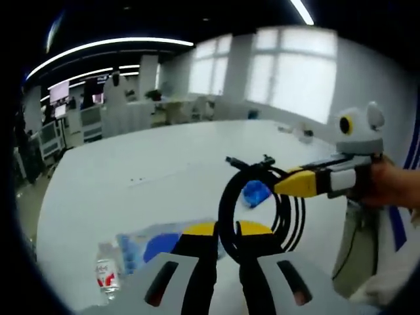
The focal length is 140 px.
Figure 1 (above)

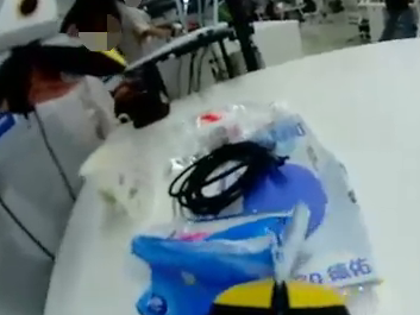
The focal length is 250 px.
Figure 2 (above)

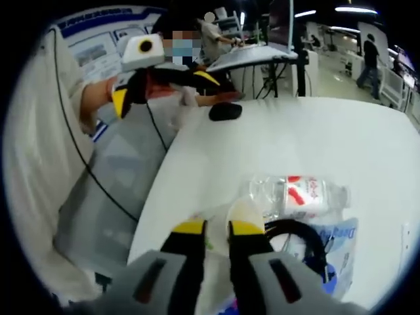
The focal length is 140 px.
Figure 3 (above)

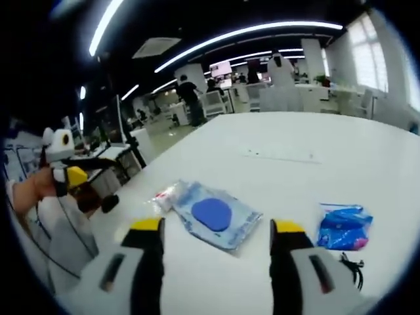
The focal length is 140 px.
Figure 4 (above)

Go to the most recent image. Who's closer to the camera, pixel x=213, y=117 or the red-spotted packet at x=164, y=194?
the red-spotted packet at x=164, y=194
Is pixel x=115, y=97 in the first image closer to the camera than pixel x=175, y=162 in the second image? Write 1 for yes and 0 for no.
0
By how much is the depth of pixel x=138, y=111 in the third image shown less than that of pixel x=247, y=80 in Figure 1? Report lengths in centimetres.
217 cm
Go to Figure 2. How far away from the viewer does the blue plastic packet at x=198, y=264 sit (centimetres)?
15 cm
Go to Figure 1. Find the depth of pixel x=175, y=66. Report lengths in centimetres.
422 cm
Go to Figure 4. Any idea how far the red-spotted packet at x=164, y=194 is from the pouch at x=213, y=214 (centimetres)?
14 cm
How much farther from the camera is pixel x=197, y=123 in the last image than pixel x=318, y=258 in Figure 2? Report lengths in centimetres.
358 cm
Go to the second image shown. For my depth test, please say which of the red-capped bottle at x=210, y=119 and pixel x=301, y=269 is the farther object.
the red-capped bottle at x=210, y=119
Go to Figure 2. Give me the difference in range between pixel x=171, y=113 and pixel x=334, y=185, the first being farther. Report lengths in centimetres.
38 cm
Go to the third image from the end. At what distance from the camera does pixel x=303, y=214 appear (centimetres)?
14 cm
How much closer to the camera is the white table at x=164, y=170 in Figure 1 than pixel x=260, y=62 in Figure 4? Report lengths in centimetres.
196 cm
